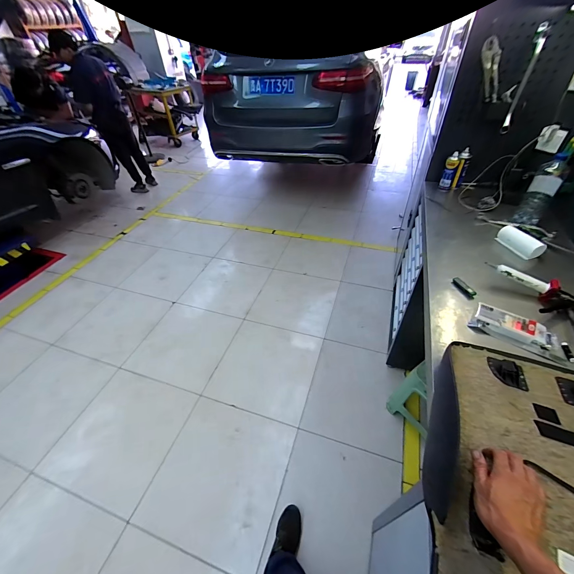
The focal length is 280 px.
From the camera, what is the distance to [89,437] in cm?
146.2

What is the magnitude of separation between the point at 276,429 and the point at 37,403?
4.438 ft

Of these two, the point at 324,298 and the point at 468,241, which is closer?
the point at 468,241

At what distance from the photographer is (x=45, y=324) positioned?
1.920 metres

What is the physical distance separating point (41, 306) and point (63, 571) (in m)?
1.649

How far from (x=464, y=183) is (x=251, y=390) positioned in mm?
1561

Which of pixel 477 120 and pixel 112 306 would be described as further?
pixel 112 306

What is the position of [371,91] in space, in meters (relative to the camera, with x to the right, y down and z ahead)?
(0.650, -1.500, 2.113)

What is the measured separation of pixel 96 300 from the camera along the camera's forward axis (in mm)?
2071

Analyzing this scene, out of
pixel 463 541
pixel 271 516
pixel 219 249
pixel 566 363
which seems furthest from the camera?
pixel 219 249

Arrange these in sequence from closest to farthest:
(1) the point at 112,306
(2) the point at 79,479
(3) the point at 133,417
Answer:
(2) the point at 79,479, (3) the point at 133,417, (1) the point at 112,306

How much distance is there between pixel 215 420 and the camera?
4.943ft

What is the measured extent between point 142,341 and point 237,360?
0.669 meters

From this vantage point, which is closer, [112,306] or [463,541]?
[463,541]

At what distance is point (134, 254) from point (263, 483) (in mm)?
1953

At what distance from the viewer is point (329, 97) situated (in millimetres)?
2138

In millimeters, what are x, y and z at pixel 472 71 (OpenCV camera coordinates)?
(722, -838, 1076)

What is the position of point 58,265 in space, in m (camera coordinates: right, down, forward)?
(-1.888, -0.182, 2.286)

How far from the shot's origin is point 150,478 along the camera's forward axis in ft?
4.301

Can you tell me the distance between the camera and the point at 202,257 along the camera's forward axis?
7.663 feet

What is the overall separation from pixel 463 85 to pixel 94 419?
2390 millimetres

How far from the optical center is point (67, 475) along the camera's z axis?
132.4cm

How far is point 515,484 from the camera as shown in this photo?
1.473ft
